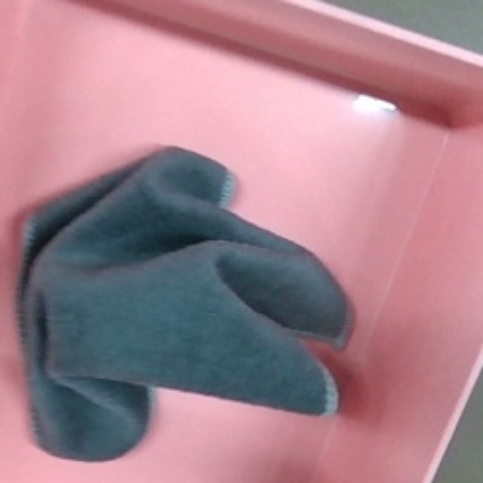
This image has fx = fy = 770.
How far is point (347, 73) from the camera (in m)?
0.369
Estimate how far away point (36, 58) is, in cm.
37.4
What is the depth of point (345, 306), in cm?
40.1
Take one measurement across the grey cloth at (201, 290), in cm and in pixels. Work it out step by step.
Physical span ≈ 15.4 cm
Edge pixels: (20, 328), (322, 265)
Span in pixels = √((322 − 20)² + (328 − 265)²) = 309 px
